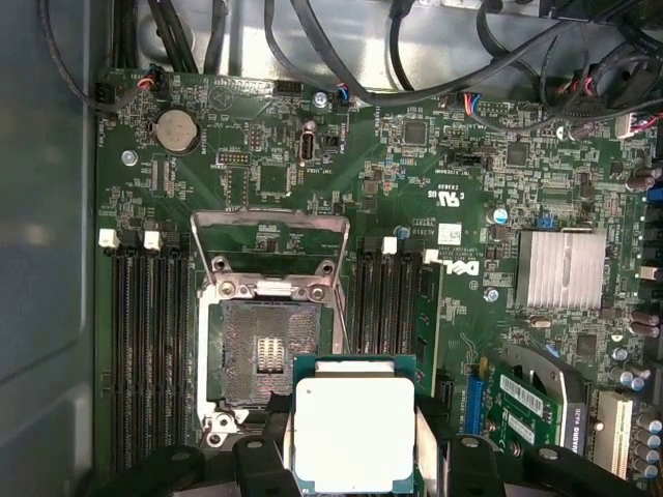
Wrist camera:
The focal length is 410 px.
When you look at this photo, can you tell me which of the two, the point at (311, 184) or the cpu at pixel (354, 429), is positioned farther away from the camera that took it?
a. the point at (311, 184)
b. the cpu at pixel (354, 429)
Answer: a
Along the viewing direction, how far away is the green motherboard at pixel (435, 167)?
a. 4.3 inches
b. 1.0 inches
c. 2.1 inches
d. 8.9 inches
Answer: d
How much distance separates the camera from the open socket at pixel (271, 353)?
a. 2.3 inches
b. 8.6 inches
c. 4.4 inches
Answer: b
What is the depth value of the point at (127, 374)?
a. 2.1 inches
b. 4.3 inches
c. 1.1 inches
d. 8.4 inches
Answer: d
